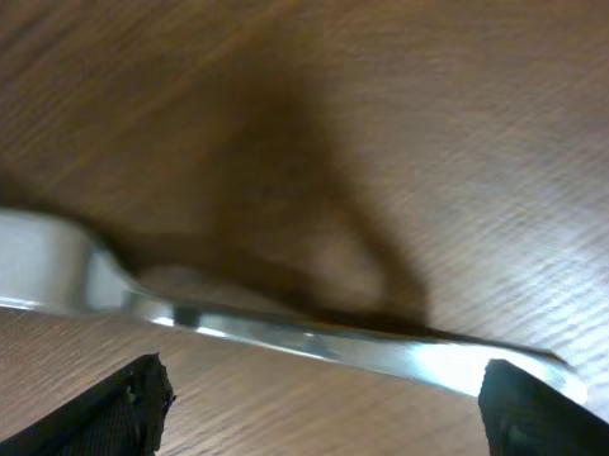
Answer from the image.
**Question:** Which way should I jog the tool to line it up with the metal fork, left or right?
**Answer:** left

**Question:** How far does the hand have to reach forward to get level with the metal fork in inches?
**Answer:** 0.7 inches

